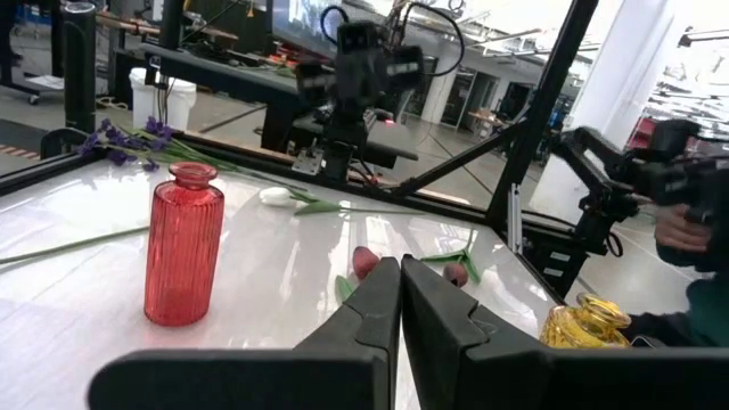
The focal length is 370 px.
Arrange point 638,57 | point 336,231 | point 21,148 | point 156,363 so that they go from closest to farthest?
point 156,363 < point 336,231 < point 21,148 < point 638,57

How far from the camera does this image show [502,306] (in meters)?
0.513

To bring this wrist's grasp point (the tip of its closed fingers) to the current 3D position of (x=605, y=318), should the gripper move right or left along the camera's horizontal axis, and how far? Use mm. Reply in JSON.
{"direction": "right", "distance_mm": 206}

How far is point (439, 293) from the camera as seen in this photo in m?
0.080

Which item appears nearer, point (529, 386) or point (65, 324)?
point (529, 386)

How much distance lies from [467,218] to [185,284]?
25.21 inches

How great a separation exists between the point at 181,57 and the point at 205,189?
0.869 metres

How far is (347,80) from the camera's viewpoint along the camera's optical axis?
524 mm

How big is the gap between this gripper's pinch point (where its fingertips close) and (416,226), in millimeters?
605

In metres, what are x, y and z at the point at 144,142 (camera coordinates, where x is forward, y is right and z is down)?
(0.646, -0.394, -0.115)

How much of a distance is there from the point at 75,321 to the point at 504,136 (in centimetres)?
71.1

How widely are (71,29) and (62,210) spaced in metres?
2.203

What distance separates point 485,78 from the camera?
4464mm

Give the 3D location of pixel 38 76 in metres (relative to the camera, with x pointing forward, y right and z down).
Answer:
(3.543, -3.197, -1.275)

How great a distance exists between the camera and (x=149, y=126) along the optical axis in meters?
0.696

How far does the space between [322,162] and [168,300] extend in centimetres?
51.5

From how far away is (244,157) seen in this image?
763 millimetres

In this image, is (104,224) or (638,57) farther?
(638,57)

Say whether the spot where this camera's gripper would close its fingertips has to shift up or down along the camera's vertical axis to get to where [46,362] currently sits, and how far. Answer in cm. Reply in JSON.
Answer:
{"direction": "down", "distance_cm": 9.1}

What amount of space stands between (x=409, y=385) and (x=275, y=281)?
18.6 cm

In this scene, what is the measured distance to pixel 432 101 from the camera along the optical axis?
4412 mm

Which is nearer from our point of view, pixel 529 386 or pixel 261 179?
pixel 529 386

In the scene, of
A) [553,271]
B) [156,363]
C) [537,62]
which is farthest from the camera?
[537,62]

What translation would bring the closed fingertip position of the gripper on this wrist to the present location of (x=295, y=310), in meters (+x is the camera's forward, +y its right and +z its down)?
(0.277, -0.086, 0.088)

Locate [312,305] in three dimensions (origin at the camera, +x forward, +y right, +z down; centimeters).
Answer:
(40.2, -6.0, 10.6)

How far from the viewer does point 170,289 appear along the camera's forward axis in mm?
305

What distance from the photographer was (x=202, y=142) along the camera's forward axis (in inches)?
30.93
